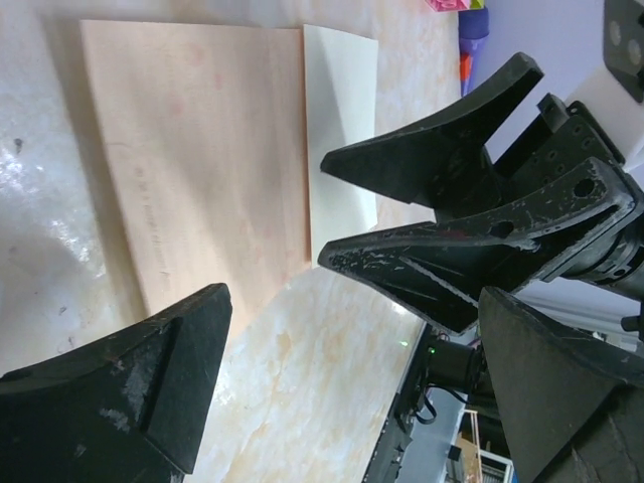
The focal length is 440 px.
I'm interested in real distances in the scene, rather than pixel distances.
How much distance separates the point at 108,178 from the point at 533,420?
15.2 cm

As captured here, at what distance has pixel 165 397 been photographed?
0.10 m

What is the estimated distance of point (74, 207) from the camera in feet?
0.49

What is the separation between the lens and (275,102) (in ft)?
0.75

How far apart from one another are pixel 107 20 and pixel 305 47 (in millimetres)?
121

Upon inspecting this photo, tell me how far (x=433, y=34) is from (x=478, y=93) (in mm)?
239

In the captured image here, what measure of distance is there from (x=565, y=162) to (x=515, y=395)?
0.12m

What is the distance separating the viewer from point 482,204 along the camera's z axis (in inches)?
9.07

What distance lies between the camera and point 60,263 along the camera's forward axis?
14.8 cm

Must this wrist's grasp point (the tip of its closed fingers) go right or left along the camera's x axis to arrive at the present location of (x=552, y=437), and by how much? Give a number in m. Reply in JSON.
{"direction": "right", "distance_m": 0.039}

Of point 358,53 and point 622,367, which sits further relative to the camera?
point 358,53

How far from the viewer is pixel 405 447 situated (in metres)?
0.56

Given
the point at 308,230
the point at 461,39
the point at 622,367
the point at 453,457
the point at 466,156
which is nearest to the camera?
the point at 622,367

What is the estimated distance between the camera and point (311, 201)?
10.91 inches

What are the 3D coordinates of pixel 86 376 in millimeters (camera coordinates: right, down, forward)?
(-39, 23, 75)

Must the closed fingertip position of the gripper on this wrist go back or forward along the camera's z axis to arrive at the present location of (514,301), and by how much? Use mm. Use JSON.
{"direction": "back", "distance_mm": 29}

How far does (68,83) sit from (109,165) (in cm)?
2.9

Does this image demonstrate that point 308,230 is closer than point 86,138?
No

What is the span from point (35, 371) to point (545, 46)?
2.030ft

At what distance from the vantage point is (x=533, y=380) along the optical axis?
99 millimetres

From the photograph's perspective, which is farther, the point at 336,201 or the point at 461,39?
the point at 461,39

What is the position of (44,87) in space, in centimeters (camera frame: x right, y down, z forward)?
(-8.2, -4.6, 13.4)

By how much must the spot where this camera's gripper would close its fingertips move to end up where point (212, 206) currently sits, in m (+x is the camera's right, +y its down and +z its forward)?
(-0.060, -0.035, 0.055)

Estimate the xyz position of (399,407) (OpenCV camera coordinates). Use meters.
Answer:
(0.097, 0.205, 0.531)

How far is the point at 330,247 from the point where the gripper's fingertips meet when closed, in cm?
5.0

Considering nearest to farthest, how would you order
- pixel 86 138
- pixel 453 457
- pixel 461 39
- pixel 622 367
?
pixel 622 367
pixel 86 138
pixel 461 39
pixel 453 457

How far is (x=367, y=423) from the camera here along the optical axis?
449mm
